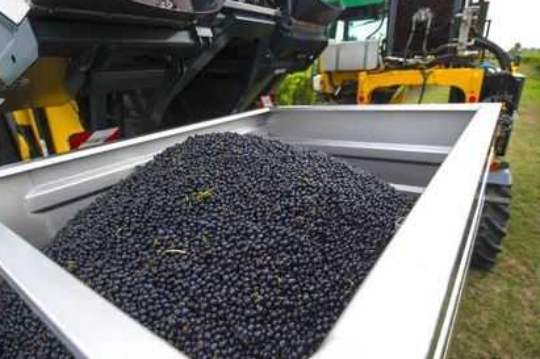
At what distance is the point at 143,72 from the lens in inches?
80.4

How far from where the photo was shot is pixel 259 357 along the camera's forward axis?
89 cm

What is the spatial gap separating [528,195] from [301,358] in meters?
4.42

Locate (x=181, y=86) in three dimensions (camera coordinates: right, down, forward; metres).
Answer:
(-0.60, -0.63, 2.33)

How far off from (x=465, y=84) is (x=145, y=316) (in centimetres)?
315

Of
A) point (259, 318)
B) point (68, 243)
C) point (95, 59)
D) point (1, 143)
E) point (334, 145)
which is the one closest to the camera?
point (259, 318)

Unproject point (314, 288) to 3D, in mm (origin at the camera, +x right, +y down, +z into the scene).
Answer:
(137, 345, 1073)

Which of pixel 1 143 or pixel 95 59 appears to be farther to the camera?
pixel 1 143

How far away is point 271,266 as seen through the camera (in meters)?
1.08

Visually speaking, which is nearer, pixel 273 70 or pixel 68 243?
pixel 68 243

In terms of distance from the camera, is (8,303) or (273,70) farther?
(273,70)

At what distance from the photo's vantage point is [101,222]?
49.2 inches

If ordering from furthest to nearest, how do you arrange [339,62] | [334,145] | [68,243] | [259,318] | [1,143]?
[339,62]
[1,143]
[334,145]
[68,243]
[259,318]

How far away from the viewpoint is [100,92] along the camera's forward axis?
6.26 feet

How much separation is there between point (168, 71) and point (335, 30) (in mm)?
5445

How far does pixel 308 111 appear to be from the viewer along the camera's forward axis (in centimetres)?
234

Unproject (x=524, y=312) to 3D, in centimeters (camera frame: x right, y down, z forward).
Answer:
(165, 87, 228)

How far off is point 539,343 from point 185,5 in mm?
2827

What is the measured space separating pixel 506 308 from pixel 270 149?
76.6 inches

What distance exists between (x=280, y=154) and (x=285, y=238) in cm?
59

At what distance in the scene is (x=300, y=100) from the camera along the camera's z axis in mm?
7263

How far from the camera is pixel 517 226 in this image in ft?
11.2

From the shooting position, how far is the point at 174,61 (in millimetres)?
2204
